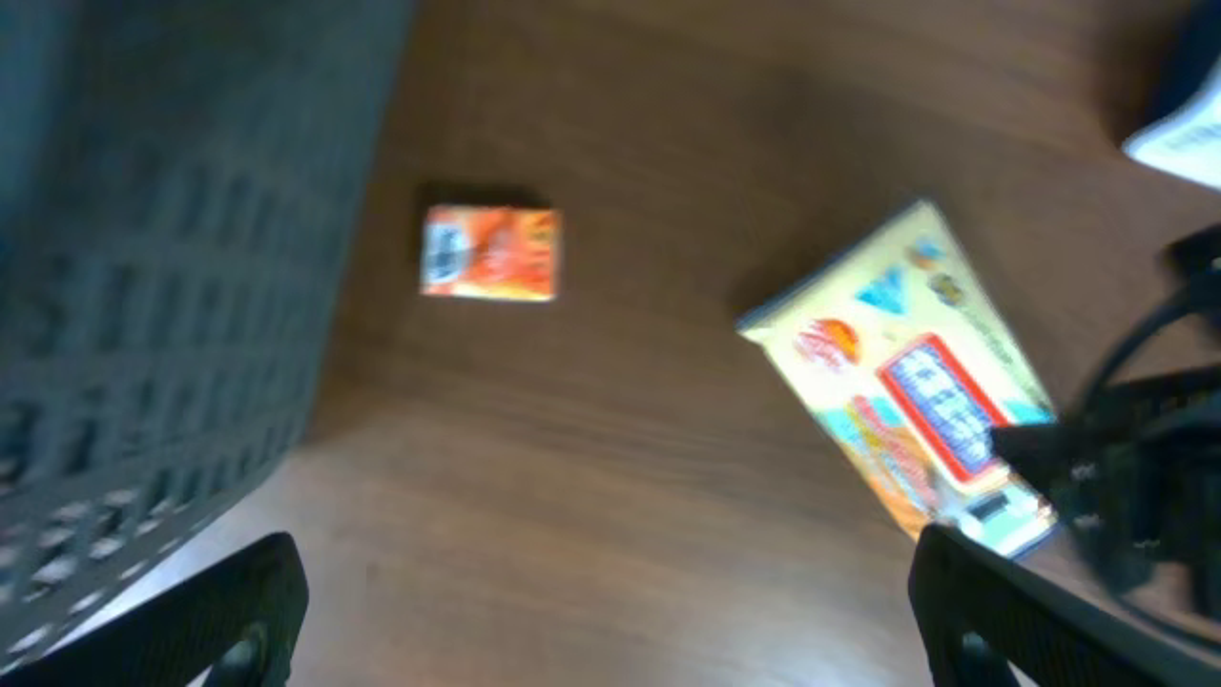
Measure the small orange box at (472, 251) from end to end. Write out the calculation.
True size ≈ 7.8 cm
Edges: (425, 249), (558, 257)
Apparent size = √((558 − 425)² + (257 − 249)²) = 133 px
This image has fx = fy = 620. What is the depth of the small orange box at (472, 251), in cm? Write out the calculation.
Depth = focal length × true size ÷ apparent size = 620 × 7.8 ÷ 133 = 36.4 cm
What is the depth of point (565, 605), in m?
0.395
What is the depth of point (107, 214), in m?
0.160
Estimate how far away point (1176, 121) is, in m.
0.354
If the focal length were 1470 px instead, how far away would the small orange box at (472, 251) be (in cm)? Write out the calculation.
Depth = focal length × true size ÷ apparent size = 1470 × 7.8 ÷ 133 = 86.2 cm
